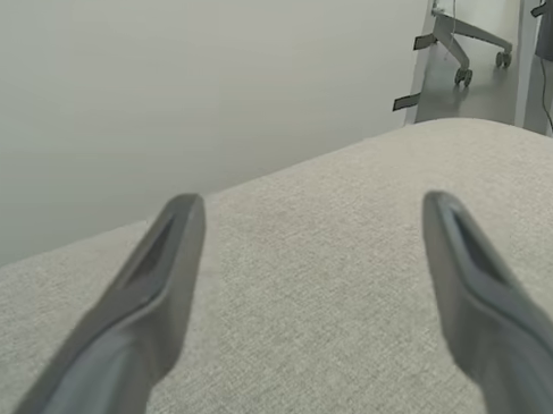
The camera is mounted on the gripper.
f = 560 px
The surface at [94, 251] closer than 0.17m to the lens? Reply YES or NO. NO.
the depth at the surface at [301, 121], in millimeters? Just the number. 724
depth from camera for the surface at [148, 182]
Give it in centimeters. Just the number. 60.2
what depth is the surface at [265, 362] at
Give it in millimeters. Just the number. 256
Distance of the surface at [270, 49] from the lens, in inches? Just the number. 25.1
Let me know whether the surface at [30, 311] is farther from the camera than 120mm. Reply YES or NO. YES.
